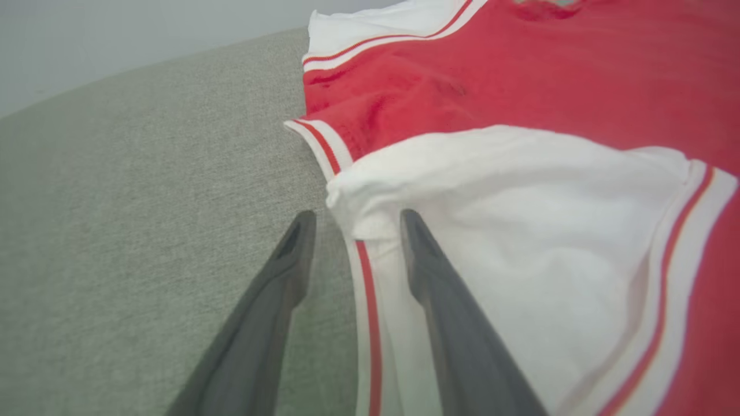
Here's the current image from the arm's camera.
Please identify which of the spot at [473, 88] and the spot at [260, 237] is nearest the camera.
The spot at [260, 237].
what depth is the spot at [328, 361] at
Give it in m.
~0.103 m.
How far from the camera would you say the spot at [469, 34] is, in m?
~0.203 m.
How far does the spot at [387, 85] lie from the point of view of this shot, in m?
~0.162 m.
